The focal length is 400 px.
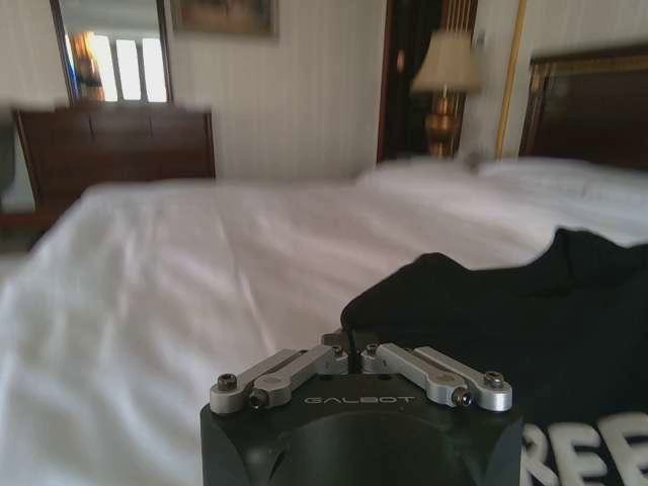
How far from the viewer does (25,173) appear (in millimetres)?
2700

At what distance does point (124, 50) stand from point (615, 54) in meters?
2.961

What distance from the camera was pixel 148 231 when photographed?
3.166 ft

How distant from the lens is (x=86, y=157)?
2574 millimetres

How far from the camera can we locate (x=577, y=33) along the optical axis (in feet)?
6.117

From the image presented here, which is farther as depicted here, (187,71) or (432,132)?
(187,71)

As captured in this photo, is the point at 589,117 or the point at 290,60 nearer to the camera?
the point at 589,117

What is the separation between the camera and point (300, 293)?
2.231 feet

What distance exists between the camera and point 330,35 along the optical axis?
332.9 centimetres

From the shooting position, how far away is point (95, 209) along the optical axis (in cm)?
116.6

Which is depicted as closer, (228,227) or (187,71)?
(228,227)

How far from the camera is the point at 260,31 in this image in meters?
3.127

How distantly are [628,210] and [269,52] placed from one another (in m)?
2.926

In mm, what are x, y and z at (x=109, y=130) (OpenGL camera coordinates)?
(-1395, 771, -2573)

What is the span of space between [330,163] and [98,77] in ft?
6.327

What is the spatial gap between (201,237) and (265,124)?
2.686 m

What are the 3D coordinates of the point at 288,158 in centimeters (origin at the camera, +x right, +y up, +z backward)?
(-32.6, 80.1, -353.6)
